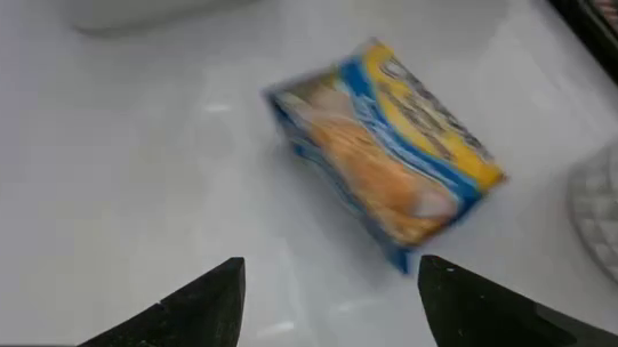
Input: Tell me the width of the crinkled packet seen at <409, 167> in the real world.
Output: approx. 4.8 inches
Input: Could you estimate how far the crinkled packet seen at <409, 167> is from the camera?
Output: approx. 8.4 inches
